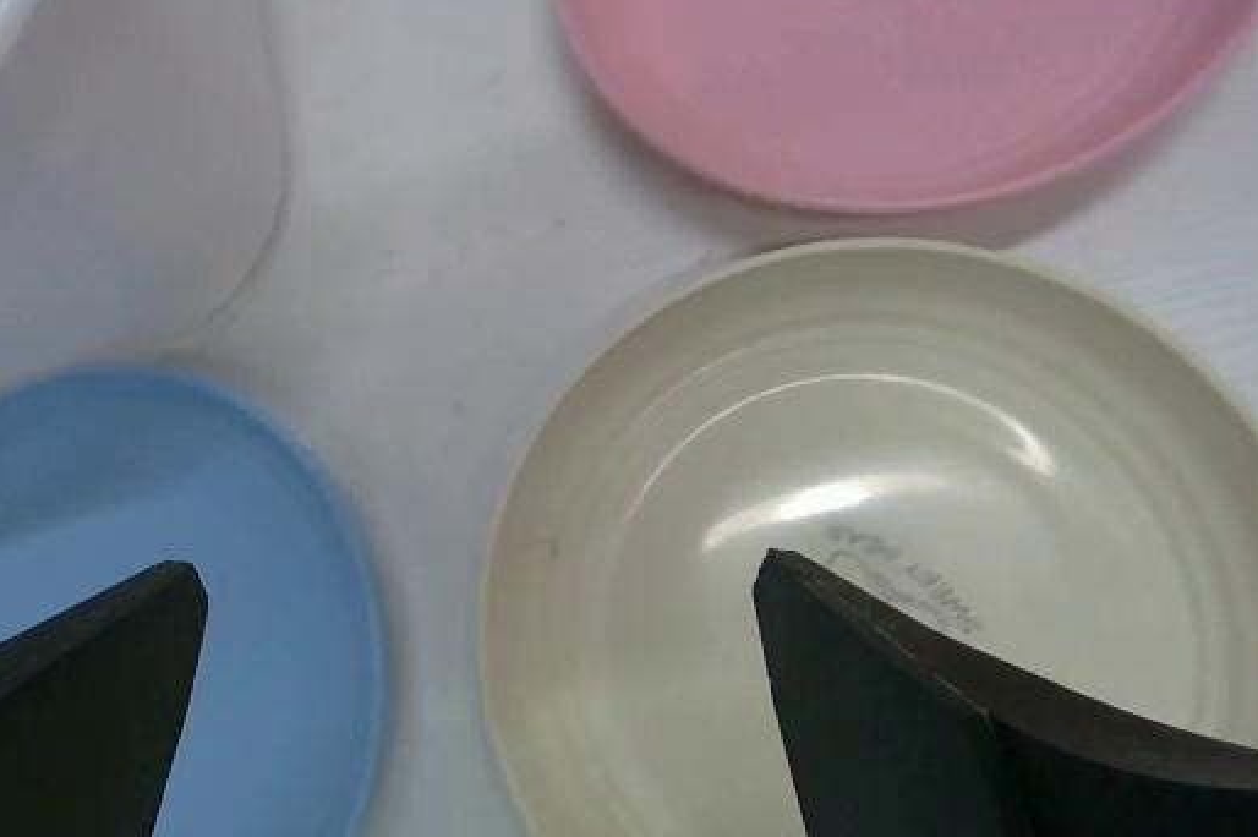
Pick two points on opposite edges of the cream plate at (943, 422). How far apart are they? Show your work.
True span: about 20.6 cm
Opposite edges: (527, 815), (1207, 379)
Span in the image = sqrt((1207 - 527)^2 + (815 - 379)^2) = 808 px
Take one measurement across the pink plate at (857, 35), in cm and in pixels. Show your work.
True span: about 18.1 cm
Opposite edges: (571, 35), (1242, 35)
Span in the image = 1242 - 571 = 671 px
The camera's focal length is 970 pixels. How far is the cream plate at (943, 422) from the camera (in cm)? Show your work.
Distance = focal length * true span / span in the image = 970 * 20.6 / 808 = 24.7 cm
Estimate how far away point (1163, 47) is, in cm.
26.6
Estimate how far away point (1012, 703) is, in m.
0.09
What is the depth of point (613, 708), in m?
0.27
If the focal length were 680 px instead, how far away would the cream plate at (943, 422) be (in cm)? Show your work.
Distance = focal length * true span / span in the image = 680 * 20.6 / 808 = 17.3 cm
